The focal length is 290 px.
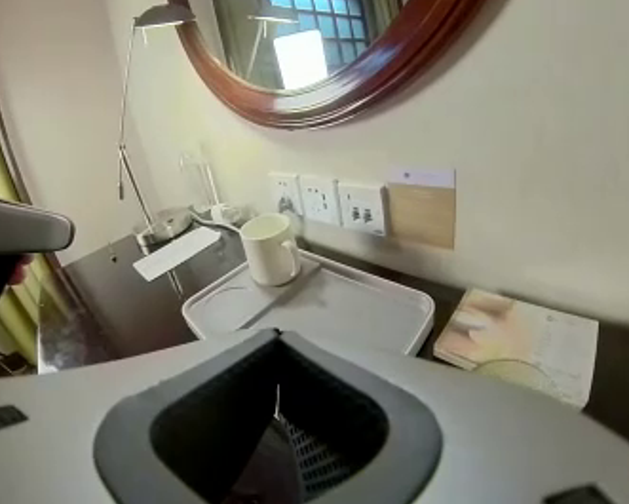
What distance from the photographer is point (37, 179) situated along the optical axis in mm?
880

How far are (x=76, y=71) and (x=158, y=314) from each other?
123.3 cm

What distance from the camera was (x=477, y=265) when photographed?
15.38 inches

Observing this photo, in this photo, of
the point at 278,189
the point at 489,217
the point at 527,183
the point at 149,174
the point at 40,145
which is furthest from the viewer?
the point at 149,174

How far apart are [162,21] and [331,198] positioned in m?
0.436

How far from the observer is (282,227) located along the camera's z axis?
0.457 metres

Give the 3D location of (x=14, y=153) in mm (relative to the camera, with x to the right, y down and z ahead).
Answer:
(-1260, -338, 771)

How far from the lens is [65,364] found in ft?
1.221

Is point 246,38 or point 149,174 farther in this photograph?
point 149,174

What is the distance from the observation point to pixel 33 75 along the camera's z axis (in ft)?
2.331

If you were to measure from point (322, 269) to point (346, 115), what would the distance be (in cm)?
25.3

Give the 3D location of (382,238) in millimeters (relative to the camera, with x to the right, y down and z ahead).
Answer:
(115, -20, 485)

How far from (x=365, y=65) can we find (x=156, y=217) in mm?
731

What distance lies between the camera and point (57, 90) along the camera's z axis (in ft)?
2.665

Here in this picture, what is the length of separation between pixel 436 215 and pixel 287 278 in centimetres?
24.2

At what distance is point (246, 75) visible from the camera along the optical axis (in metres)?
0.485

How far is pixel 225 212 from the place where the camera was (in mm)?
722

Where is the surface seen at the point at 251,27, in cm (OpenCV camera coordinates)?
(-10.8, -40.6, 40.8)

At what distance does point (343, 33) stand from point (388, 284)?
0.360 metres

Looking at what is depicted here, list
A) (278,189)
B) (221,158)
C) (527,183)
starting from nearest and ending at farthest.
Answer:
1. (527,183)
2. (278,189)
3. (221,158)

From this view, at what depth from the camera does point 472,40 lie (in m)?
0.244

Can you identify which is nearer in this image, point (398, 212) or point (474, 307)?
point (474, 307)
